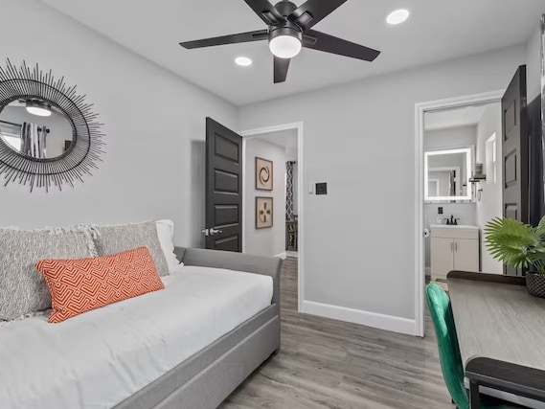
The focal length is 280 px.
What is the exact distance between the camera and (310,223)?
3.12 m

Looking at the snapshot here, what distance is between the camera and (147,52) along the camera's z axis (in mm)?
2435

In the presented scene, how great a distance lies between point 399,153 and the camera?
2638 millimetres

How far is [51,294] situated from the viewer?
1452 mm

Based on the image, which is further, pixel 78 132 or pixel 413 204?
pixel 413 204

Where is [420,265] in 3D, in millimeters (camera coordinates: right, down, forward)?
(1391, 572, 2535)

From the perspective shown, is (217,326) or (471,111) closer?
(217,326)

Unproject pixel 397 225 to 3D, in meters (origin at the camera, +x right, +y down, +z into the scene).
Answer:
(1.21, 0.20, 2.65)

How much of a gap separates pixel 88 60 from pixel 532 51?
10.9 ft

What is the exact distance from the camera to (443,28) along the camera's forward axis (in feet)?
6.55

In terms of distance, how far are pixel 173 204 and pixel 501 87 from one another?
3.12 meters

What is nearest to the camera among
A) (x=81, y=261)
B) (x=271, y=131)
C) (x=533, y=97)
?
(x=81, y=261)

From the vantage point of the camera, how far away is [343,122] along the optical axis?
2929mm

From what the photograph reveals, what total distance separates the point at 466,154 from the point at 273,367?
14.5 feet

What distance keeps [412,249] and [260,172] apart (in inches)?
131

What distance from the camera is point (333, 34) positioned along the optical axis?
2110mm

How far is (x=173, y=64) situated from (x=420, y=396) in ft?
10.7

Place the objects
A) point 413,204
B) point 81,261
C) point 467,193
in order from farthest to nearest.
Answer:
point 467,193 > point 413,204 > point 81,261

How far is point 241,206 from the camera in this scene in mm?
3615

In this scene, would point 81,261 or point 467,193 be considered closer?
point 81,261

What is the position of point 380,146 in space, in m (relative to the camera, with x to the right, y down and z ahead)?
(1.09, -0.58, 2.73)

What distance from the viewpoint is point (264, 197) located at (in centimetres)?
553

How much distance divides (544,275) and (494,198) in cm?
236
